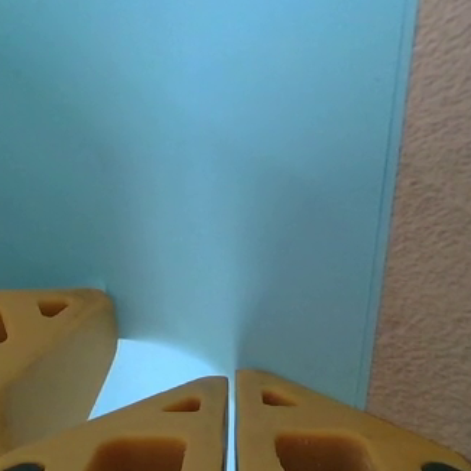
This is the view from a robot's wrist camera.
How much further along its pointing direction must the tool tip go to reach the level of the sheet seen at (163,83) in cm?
1.1
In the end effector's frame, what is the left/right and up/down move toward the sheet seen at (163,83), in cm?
1.0 left, 5.0 up
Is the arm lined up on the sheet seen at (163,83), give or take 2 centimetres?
Nope.
